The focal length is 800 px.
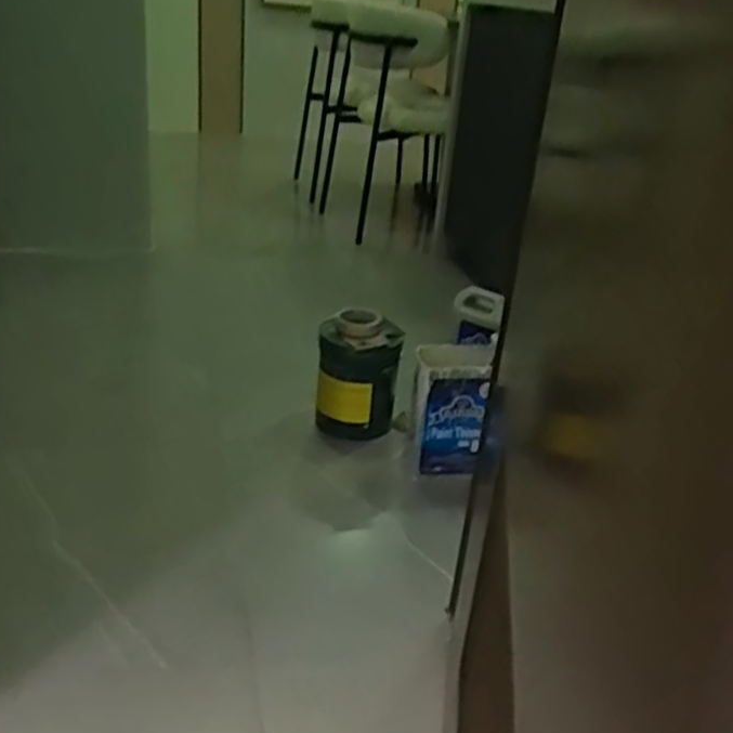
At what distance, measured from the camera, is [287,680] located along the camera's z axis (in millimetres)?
1029

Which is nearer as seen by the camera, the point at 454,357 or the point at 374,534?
the point at 374,534

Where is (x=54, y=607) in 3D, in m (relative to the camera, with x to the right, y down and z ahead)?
(-0.456, 0.353, 1.159)

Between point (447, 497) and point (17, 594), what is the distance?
715mm

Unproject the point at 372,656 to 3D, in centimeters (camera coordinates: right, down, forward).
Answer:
(0.9, 39.1, 107.1)

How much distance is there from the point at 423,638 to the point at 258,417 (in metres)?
0.716

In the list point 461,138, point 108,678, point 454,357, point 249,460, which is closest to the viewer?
point 108,678

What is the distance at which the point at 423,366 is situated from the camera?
1.430 m

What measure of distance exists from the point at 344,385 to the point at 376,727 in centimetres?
70.8

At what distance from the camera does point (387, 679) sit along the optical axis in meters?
1.030

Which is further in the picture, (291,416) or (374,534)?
(291,416)

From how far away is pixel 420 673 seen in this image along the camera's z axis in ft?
3.403

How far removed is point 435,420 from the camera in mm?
1459

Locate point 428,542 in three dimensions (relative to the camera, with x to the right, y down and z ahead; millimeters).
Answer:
(103, 295, 1329)

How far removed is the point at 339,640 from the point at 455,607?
0.576ft

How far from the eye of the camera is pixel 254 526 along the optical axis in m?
1.330

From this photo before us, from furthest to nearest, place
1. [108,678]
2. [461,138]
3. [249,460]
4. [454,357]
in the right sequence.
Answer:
[461,138], [249,460], [454,357], [108,678]

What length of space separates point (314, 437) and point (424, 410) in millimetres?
294

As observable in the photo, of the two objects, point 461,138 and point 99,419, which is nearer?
point 99,419

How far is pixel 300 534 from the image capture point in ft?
4.328

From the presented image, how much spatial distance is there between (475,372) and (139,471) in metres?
0.706

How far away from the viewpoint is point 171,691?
999 mm

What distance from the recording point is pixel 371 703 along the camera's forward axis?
0.996 meters
